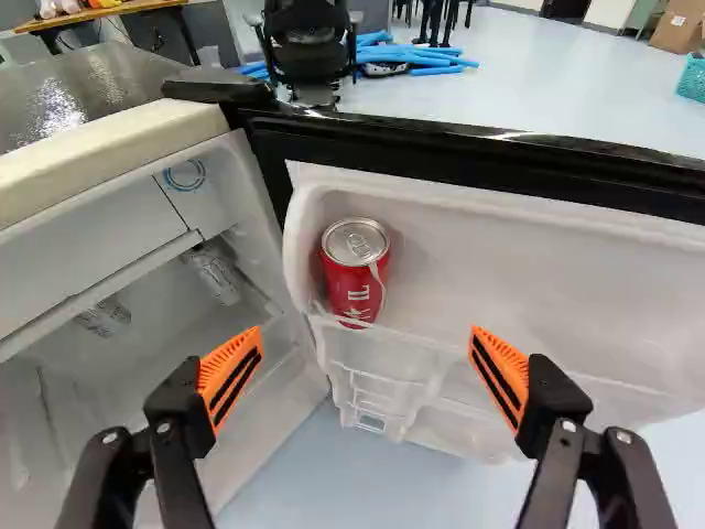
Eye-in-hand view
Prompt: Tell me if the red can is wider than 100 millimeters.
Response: No.

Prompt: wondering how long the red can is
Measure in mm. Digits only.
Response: 102

